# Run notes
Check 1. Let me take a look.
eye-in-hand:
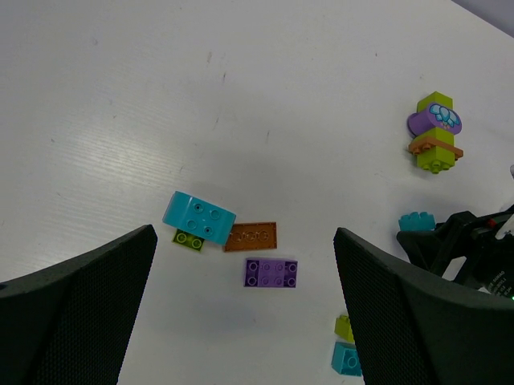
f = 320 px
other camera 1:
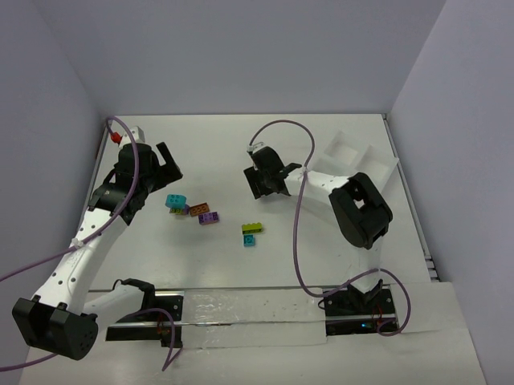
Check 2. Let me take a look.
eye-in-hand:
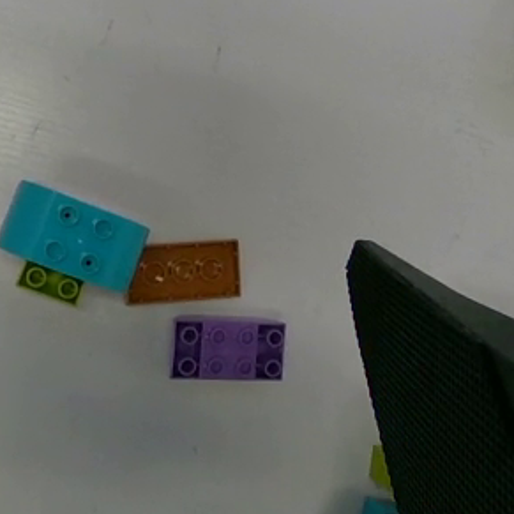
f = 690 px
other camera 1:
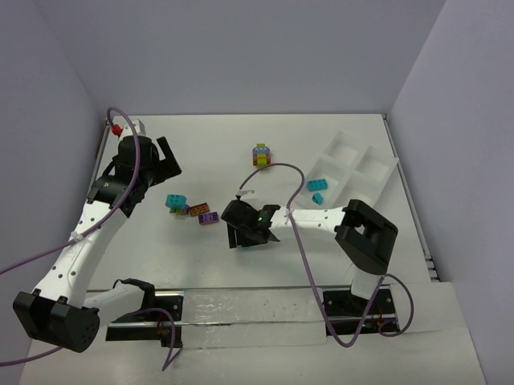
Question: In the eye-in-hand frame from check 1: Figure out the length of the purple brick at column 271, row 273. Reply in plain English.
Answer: Approximately 61 mm.

